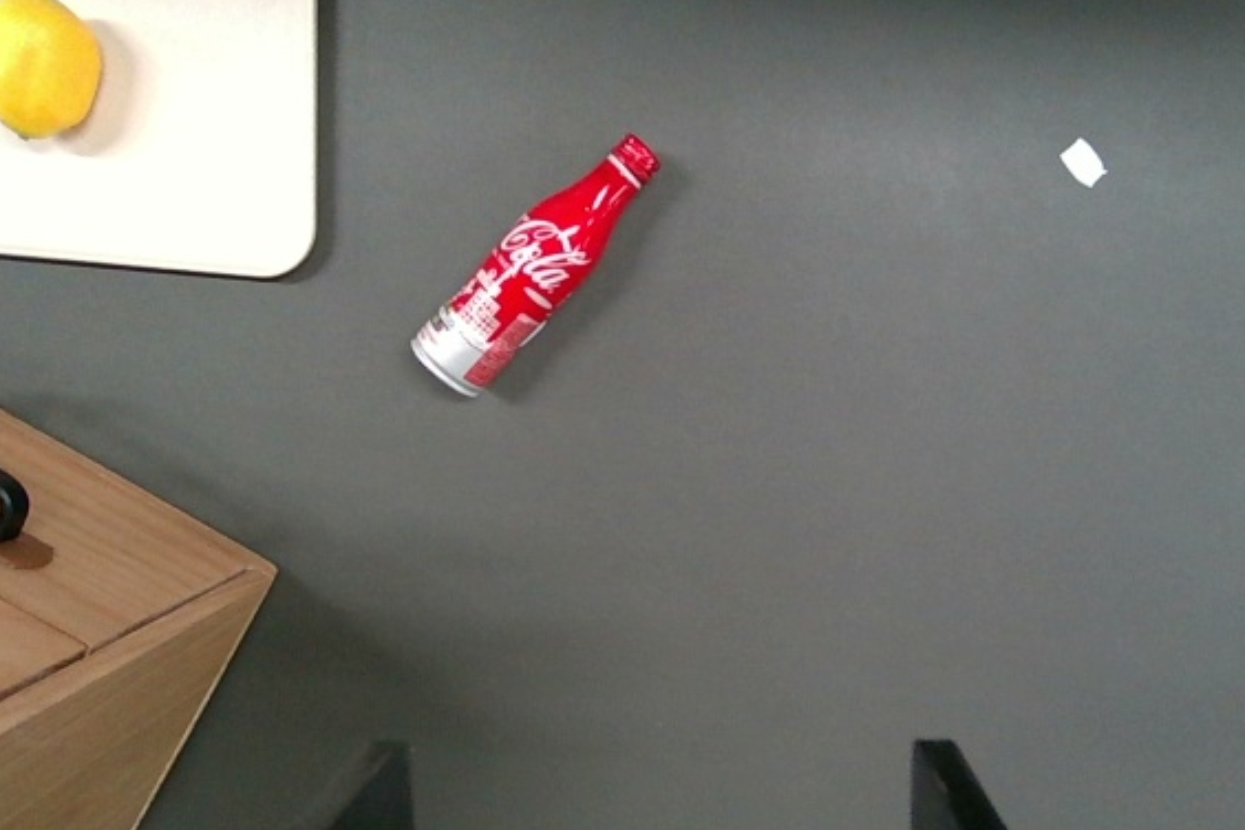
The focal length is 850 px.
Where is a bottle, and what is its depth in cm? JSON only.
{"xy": [541, 263], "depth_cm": 49.9}
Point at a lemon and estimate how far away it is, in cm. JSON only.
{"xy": [45, 54], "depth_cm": 48.9}
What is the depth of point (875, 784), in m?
0.612
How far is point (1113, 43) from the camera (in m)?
0.526
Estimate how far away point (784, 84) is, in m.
0.531
